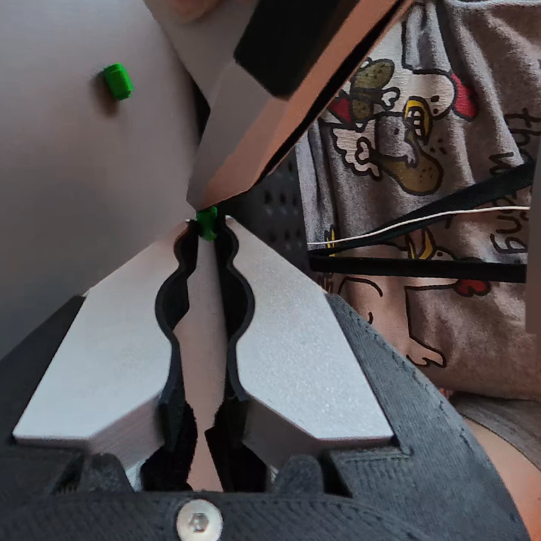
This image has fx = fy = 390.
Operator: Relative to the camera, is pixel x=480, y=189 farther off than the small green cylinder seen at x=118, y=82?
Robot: yes
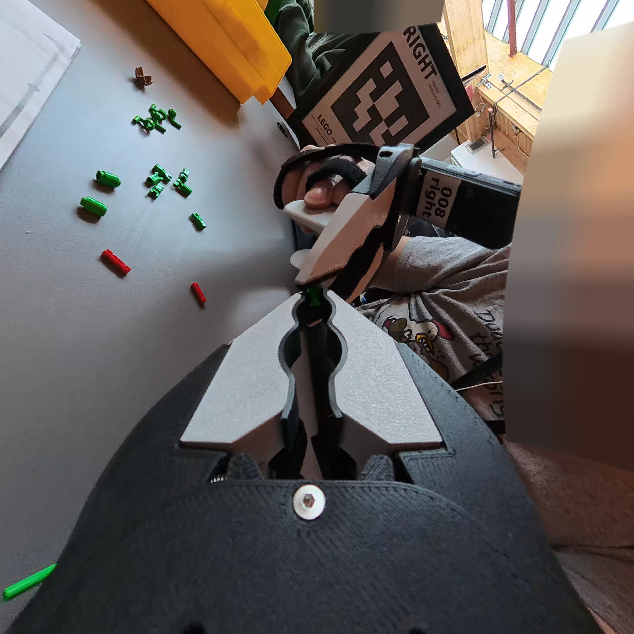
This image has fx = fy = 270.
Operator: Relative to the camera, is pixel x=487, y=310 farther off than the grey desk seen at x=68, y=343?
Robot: yes
